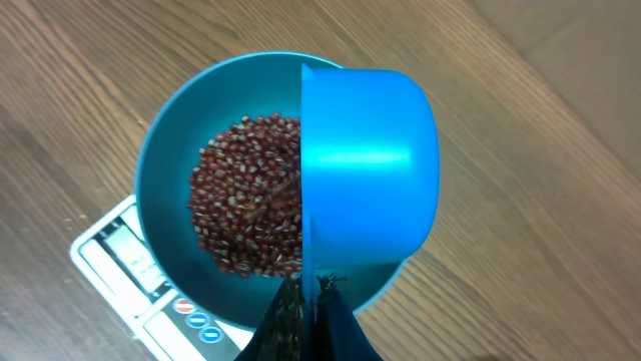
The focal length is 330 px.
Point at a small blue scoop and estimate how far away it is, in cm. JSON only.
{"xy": [368, 129], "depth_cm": 10.5}
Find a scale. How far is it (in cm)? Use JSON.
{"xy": [176, 329], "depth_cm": 23.7}
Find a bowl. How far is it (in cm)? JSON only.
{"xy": [250, 85], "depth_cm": 22.3}
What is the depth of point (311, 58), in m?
0.207
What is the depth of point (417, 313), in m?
0.294
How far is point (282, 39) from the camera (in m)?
0.324
